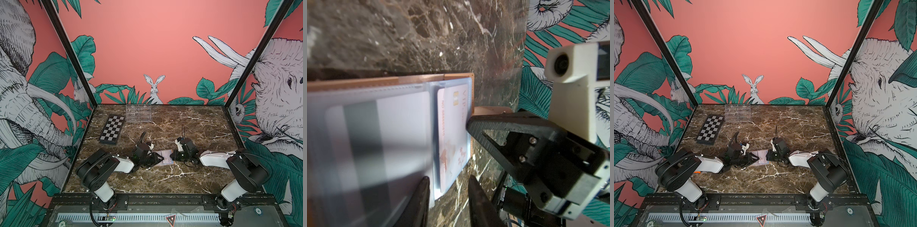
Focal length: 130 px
aligned with the gold chip at [455, 98] within 2 cm?
Answer:
No.
In the direction the gripper is pointing, how far off is the gold chip at [455, 98]? Use cm. Roughly is fine. Just the number.
Answer:
5
